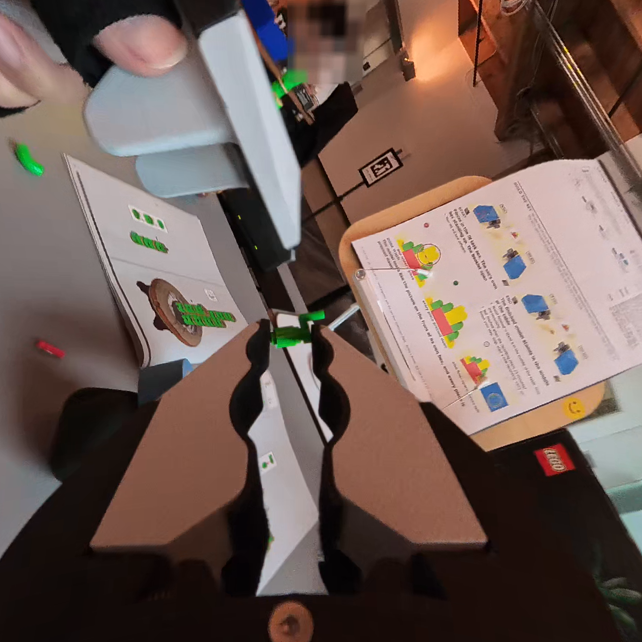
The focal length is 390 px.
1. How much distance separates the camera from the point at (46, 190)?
11.2 inches
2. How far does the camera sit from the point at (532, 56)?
202.1 inches
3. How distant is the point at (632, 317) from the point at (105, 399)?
23.2 inches
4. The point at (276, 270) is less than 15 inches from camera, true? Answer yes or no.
no
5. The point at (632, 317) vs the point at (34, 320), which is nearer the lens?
the point at (34, 320)
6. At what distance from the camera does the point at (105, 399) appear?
7.7 inches
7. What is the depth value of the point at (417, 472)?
2.9 inches
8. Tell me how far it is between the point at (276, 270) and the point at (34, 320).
18.1 inches
